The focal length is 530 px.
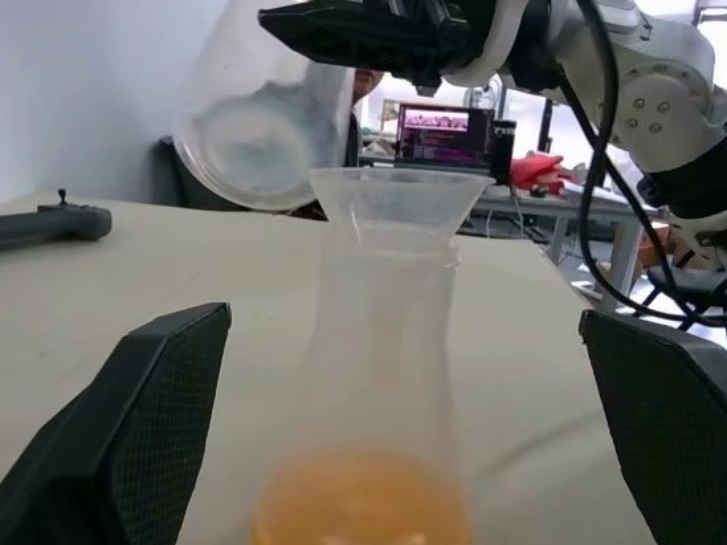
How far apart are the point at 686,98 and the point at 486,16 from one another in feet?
0.36

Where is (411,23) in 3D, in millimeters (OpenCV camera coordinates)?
(21, -109, 231)

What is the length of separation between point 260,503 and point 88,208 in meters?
0.53

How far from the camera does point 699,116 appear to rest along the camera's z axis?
0.862 ft

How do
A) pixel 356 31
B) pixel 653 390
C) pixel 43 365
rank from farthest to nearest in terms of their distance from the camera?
pixel 43 365
pixel 356 31
pixel 653 390

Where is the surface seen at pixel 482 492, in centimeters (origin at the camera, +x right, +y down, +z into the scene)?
(5.8, 10.8, 25.0)

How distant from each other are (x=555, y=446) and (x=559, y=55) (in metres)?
0.21

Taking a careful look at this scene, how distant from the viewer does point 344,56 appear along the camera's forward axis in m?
0.23

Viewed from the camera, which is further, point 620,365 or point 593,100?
point 593,100

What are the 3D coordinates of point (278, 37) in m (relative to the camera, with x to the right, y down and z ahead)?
(-0.036, -0.099, 0.223)

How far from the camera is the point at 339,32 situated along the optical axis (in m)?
0.22

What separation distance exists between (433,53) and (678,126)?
5.36 inches

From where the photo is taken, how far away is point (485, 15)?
23.5 cm

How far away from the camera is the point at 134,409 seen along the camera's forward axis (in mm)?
62

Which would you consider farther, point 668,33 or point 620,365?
point 668,33

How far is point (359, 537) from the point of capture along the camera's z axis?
21.4 centimetres

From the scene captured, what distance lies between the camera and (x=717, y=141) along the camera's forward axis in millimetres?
272

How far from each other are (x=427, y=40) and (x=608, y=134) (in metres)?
0.10

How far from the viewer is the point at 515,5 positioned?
23.2 cm

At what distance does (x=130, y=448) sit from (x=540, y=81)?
26.5 centimetres

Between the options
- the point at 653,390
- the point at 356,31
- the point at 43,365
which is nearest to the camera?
the point at 653,390

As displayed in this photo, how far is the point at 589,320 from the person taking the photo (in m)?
0.10
